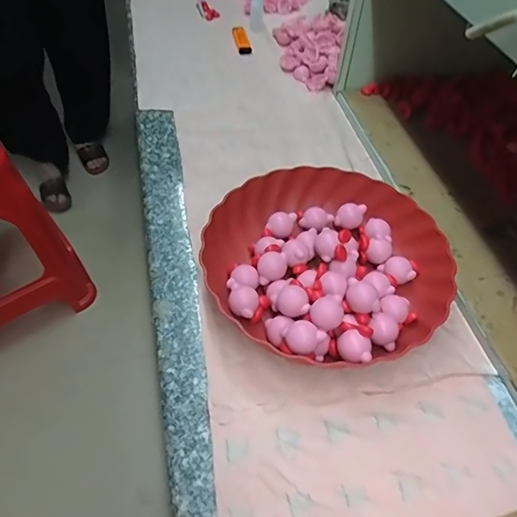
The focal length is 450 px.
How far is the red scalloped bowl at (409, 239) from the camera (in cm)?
46.4
